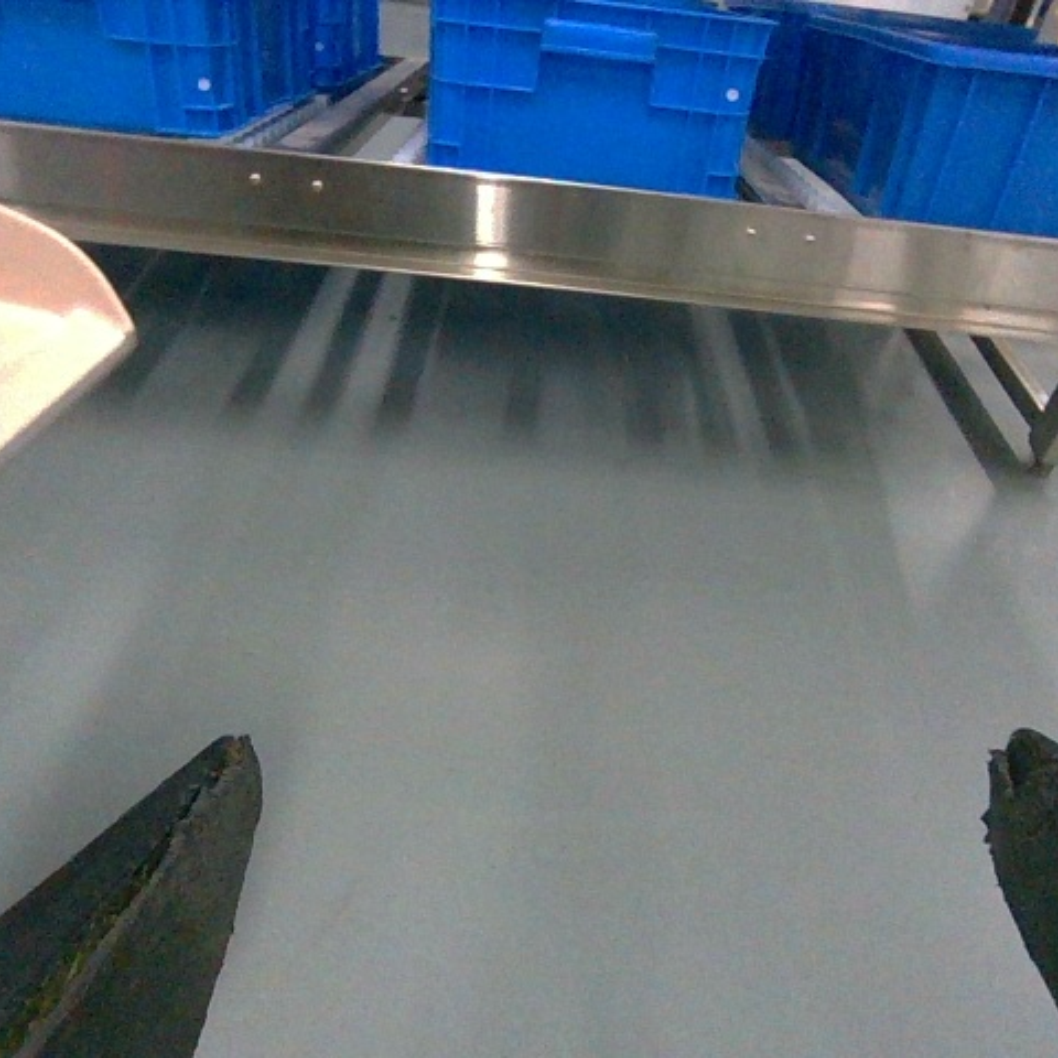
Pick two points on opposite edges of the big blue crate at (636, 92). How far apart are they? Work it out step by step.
Real span ~ 30.1 cm
Endpoints: (430, 73), (748, 103)
Apparent span = sqrt((748 - 430)**2 + (103 - 73)**2) = 319 px
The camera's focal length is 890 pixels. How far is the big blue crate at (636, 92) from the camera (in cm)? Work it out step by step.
Depth = focal length * real span / apparent span = 890 * 30.1 / 319 = 84.0 cm
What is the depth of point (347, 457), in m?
1.099
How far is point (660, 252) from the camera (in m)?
0.872
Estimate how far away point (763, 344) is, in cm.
143.1
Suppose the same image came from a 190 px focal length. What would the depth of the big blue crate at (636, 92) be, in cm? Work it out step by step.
Depth = focal length * real span / apparent span = 190 * 30.1 / 319 = 17.9 cm
